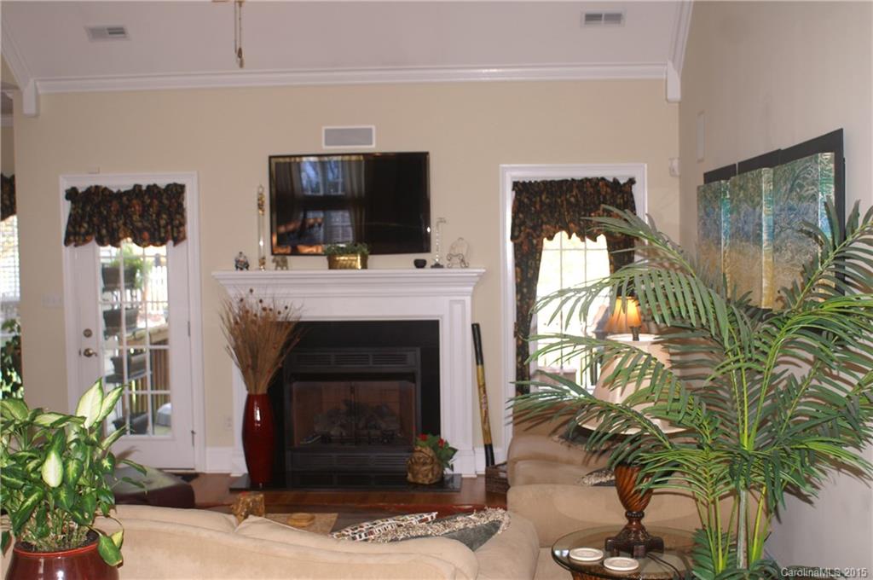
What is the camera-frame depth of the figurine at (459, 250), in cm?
650.7
